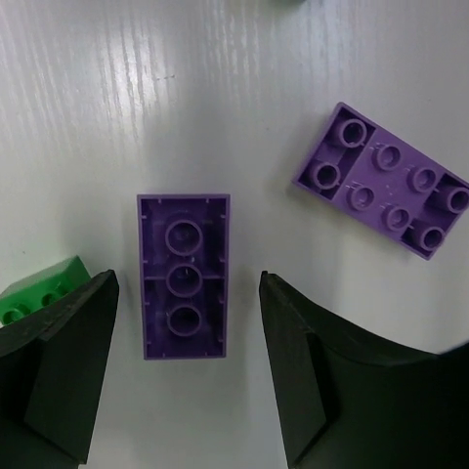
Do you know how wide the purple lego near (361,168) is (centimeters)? 3.0 cm
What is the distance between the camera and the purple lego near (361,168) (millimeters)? 134 mm
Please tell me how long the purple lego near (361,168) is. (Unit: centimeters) 6.1 cm
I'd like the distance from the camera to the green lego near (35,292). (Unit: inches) 5.5 in
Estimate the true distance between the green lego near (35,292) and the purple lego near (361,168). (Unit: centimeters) 12.5 cm
